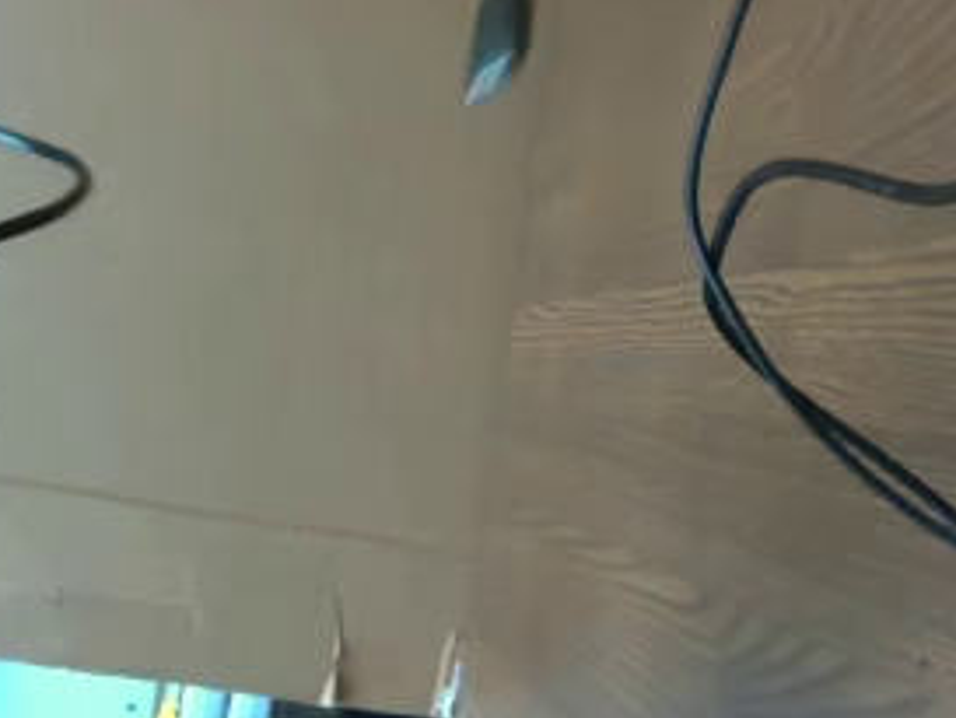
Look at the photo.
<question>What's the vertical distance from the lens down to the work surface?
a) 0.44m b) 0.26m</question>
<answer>b) 0.26m</answer>
